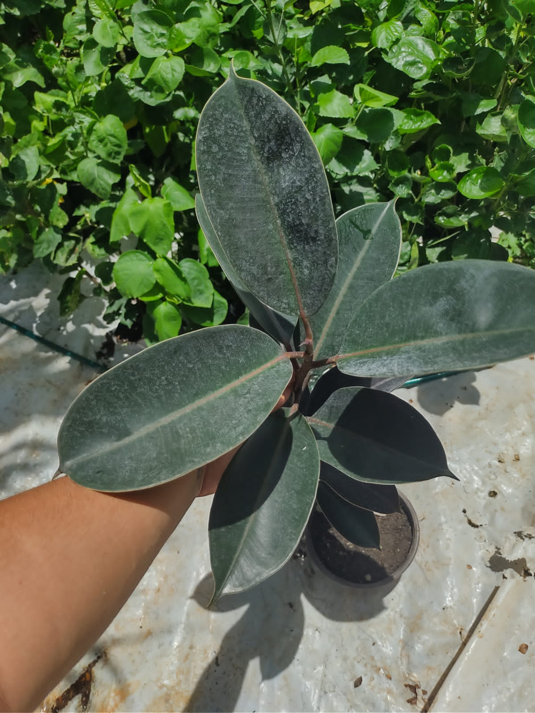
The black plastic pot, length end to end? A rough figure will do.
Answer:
around 151 millimeters
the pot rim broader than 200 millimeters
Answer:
no
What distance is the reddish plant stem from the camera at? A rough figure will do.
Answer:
around 510 millimeters
